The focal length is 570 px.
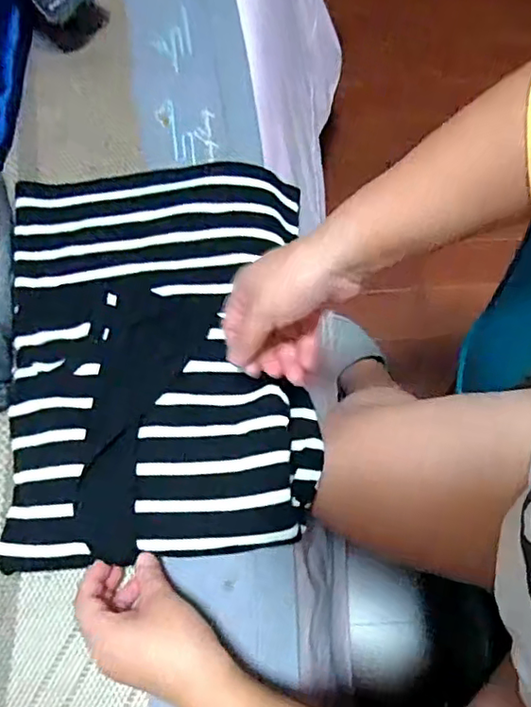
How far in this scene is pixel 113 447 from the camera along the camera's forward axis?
50.3cm

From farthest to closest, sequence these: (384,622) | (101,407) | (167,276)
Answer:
1. (384,622)
2. (167,276)
3. (101,407)

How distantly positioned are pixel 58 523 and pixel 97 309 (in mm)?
202

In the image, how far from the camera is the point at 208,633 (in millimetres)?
416

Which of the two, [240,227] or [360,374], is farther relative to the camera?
[360,374]

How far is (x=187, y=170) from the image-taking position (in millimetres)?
638

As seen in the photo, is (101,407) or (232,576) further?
(101,407)

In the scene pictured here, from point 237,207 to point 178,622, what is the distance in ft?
1.32

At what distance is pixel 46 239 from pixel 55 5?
258 mm

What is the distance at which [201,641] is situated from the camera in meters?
0.40

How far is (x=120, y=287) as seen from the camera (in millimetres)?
594

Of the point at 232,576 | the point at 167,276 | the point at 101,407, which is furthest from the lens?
the point at 167,276

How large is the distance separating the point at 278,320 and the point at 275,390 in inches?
3.27

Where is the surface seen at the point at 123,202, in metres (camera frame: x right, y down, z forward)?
(-0.136, -0.146, 0.640)

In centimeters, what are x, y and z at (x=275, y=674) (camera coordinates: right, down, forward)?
(0.9, 26.6, 44.7)

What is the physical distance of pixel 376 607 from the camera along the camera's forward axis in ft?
3.04

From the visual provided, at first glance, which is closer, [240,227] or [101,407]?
[101,407]

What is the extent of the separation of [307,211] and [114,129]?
35.5 centimetres

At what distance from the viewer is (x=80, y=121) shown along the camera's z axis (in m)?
0.70

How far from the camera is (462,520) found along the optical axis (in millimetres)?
503

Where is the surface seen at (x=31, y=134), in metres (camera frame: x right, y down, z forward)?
(-0.239, -0.225, 0.698)

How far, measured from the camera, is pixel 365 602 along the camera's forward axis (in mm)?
930

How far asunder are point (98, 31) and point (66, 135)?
0.14 m
